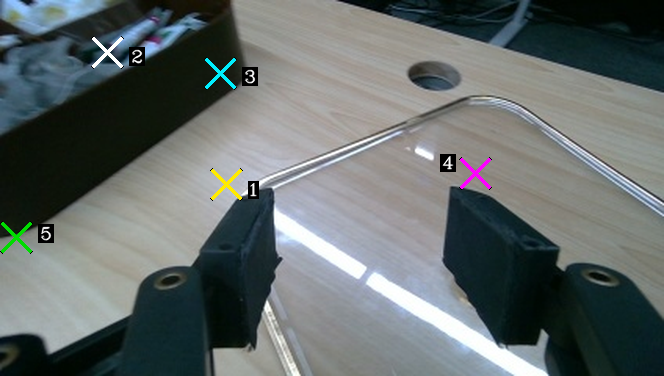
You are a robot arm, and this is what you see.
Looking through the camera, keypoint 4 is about twenty-four centimetres away.
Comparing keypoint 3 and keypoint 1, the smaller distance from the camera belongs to keypoint 1.
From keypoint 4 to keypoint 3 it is twenty-two centimetres.
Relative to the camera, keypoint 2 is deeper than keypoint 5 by five centimetres.
